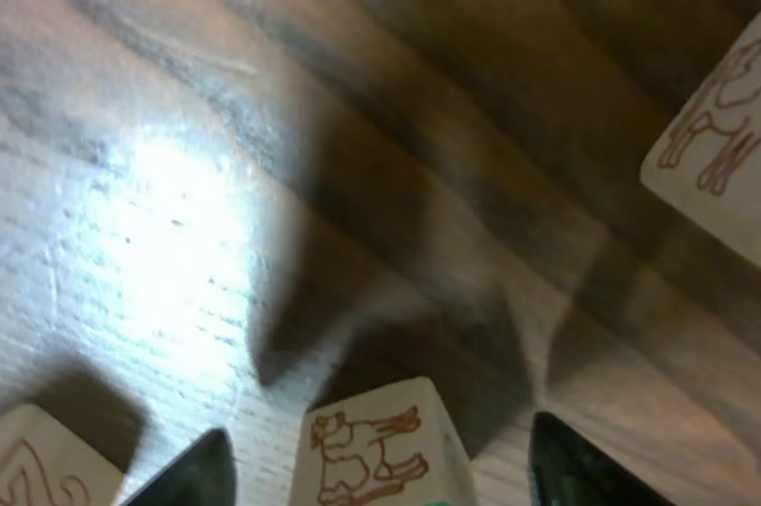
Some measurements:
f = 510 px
Panning a tight window horizontally from the block @ column 382, row 492 toward the wooden cube @ column 760, row 158: is that a pan to the left or right?
right
To check whether a tray fits between them, you run a ruler from the block @ column 382, row 492 toward the wooden cube @ column 760, row 158. Which way in the picture does it point, left or right?
right
Treated as a south-up map, would the block @ column 382, row 492 lie to the south of the wooden cube @ column 760, row 158?
no
